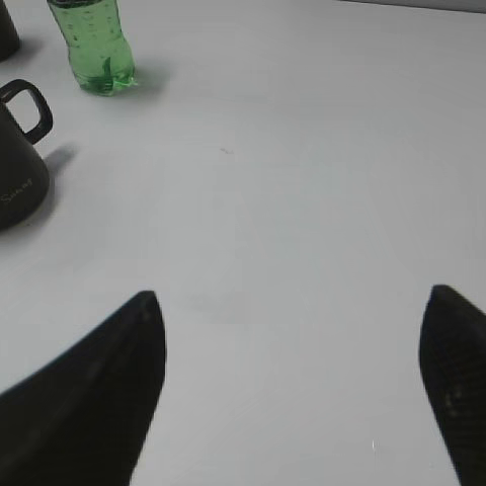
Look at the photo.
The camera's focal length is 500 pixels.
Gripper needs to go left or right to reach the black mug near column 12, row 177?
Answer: left
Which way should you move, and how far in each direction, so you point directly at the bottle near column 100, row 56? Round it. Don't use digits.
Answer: eighteen centimetres to the left / two centimetres up
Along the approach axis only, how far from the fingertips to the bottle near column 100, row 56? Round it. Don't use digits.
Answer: forty centimetres
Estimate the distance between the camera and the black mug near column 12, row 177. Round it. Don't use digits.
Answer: thirty-eight centimetres
